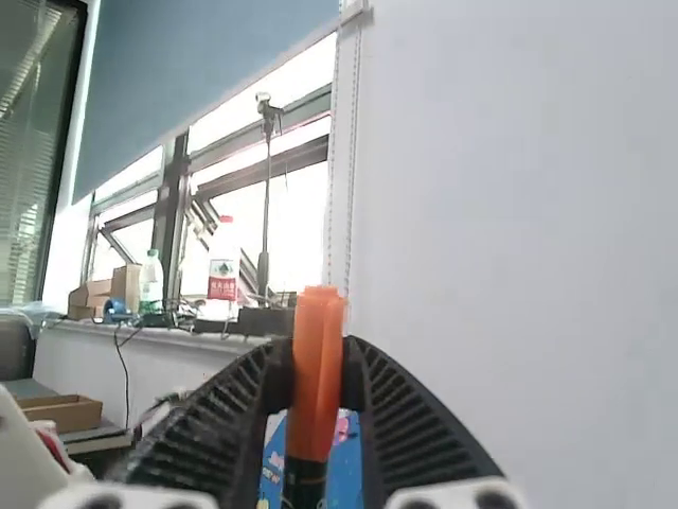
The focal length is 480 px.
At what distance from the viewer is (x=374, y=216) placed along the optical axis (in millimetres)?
677

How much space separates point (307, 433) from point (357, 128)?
668mm

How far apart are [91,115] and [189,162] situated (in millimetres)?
936

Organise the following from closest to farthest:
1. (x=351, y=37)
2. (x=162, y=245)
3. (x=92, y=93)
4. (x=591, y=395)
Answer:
(x=591, y=395)
(x=351, y=37)
(x=162, y=245)
(x=92, y=93)

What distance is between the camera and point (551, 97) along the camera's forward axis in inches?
20.47

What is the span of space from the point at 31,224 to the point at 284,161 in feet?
6.281

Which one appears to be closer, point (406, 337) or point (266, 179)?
point (406, 337)

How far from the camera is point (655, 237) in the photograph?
1.398 ft

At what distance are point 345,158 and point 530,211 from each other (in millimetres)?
319

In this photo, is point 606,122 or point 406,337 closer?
point 606,122

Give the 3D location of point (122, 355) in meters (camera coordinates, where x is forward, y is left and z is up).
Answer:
(1.286, 0.608, -0.270)

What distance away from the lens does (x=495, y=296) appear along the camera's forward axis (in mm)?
526

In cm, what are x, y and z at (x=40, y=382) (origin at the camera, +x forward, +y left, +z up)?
(186.9, 120.4, -49.7)

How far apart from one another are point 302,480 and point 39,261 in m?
2.649

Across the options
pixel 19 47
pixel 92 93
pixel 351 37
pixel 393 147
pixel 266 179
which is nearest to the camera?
pixel 393 147

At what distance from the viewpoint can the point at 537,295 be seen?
1.616 feet

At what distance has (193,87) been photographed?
1.341 metres

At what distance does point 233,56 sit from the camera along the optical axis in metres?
1.184

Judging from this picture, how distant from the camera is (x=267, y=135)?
1.132 meters

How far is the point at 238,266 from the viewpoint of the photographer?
1.057 meters

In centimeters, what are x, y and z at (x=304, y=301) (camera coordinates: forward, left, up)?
(12.2, 1.1, -1.2)

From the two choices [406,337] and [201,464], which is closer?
[201,464]

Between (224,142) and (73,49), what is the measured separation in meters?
1.810
